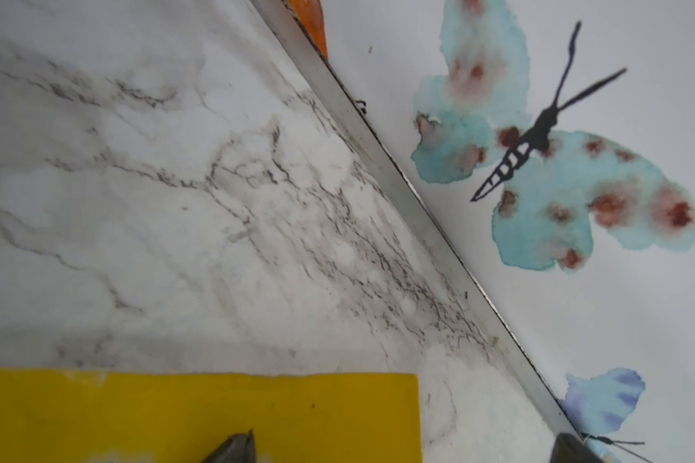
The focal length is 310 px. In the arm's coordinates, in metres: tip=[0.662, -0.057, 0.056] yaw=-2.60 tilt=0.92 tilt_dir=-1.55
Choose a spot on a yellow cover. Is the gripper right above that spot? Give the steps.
Yellow cover: at (73, 446)
Where the gripper would land: (348, 428)
Error right in the image ~ -0.081 m
Error up in the image ~ 0.002 m
Image right, in the arm's axes = (cos(yaw), sin(yaw)) = (cos(-2.60), sin(-2.60)) = (-0.857, -0.516)
Image up, in the arm's axes = (-sin(yaw), cos(yaw)) = (0.516, -0.857)
Move = error right * image right + error up * image up = -0.081 * (-0.857, -0.516) + 0.002 * (0.516, -0.857) = (0.070, 0.040) m
Target = tip + move = (0.662, -0.057) + (0.070, 0.040) = (0.732, -0.017) m
Length of the move = sqrt(0.070**2 + 0.040**2) = 0.081 m
Lined up (within 0.02 m)? 0.081 >= 0.02, so no
